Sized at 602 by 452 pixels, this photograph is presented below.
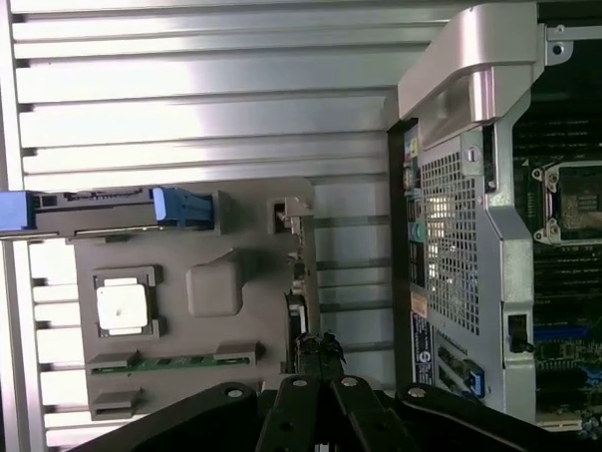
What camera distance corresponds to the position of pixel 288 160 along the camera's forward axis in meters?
0.365

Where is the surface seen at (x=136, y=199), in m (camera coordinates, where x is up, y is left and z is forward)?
(0.014, 0.087, 0.207)

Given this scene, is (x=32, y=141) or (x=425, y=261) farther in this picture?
(x=32, y=141)

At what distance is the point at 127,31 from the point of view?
0.360 meters

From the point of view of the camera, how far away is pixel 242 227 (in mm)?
359

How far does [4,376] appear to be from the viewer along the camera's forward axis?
360 mm

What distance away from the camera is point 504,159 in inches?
8.45

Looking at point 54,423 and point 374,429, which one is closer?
point 374,429

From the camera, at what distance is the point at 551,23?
0.200m

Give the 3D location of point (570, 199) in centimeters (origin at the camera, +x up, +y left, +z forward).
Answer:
(2.4, -24.3, 35.2)

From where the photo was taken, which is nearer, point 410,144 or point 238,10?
point 410,144

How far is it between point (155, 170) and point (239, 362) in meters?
0.190

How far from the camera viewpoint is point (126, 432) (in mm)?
83

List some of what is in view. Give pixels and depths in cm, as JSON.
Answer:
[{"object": "gpu", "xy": [298, 290], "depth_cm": 29.3}, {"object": "tray", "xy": [211, 290], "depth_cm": 21.8}]

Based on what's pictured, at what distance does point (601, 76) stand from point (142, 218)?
0.322 m

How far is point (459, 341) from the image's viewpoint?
25.3cm

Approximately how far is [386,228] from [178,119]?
0.217m

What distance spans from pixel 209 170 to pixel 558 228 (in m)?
0.320
